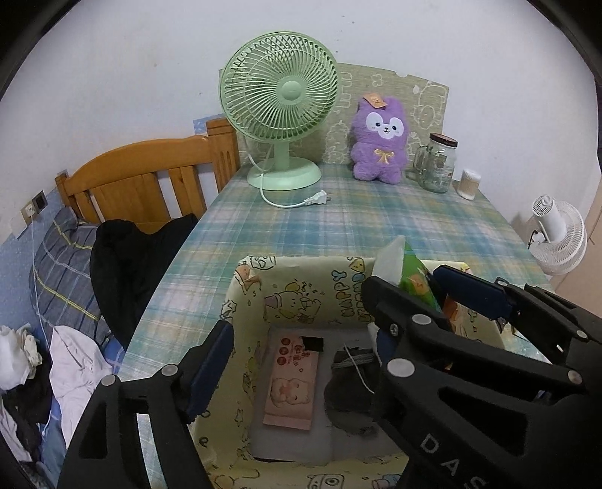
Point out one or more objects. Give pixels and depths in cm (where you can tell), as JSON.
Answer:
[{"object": "green desk fan", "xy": [280, 105], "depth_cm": 30.9}, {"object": "purple plush", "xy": [379, 139], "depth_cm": 44.1}, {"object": "pink tissue pack", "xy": [291, 384], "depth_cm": 17.9}, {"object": "dark grey pouch", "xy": [349, 384], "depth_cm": 16.5}, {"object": "glass jar", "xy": [436, 162]}, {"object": "yellow cartoon-print fabric box", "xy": [301, 293], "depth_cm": 18.9}]

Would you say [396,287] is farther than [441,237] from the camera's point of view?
No

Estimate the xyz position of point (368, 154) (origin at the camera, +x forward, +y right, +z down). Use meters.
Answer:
(0.464, 0.145, -0.243)

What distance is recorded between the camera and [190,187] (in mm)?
624

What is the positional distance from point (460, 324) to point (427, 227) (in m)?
0.263

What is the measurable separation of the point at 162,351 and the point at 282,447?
0.530 feet

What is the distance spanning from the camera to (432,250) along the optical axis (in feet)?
1.080

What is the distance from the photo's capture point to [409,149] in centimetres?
53.1

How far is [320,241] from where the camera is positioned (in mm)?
343

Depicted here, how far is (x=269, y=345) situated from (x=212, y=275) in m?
0.137

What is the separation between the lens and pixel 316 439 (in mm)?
149

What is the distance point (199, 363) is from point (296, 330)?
151 mm

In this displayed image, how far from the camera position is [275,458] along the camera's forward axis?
0.443ft

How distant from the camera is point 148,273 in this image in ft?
1.899

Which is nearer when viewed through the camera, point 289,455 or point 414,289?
point 414,289

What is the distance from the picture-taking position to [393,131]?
433mm

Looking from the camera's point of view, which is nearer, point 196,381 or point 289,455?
point 196,381

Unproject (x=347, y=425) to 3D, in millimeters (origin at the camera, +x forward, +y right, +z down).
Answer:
(157, 37, 137)
